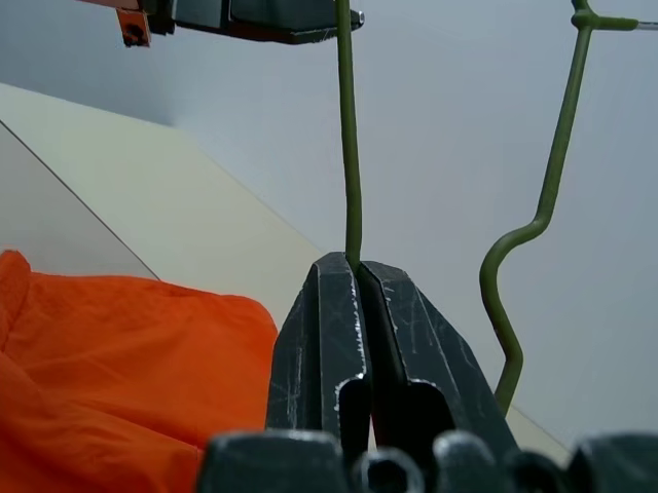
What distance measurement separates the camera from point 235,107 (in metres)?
0.798

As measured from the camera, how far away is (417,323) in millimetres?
67

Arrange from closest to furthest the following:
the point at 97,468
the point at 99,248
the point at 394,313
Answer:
the point at 394,313
the point at 97,468
the point at 99,248

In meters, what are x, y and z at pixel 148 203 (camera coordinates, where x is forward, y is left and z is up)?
(0.532, 0.231, 0.056)

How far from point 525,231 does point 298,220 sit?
2.147ft

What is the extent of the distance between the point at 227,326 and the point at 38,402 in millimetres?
165

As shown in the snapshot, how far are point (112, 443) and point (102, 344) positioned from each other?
0.087 m

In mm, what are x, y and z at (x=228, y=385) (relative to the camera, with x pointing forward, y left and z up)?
(289, 68, -100)

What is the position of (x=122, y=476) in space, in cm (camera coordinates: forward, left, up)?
(18.1, 9.1, -10.4)

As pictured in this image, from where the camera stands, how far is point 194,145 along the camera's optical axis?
0.845m

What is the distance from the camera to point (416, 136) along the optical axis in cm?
64.2

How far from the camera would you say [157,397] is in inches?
9.76

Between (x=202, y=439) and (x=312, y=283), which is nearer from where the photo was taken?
(x=312, y=283)

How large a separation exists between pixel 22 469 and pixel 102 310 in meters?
0.125

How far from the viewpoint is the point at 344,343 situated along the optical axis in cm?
6.3

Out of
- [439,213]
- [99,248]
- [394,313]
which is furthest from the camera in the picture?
[439,213]

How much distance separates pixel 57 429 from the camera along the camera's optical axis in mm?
188

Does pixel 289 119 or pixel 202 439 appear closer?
pixel 202 439

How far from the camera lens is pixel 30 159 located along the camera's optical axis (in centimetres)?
47.8

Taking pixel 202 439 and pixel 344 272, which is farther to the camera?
pixel 202 439

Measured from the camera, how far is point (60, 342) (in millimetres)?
249

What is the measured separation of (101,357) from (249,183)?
57.3 cm
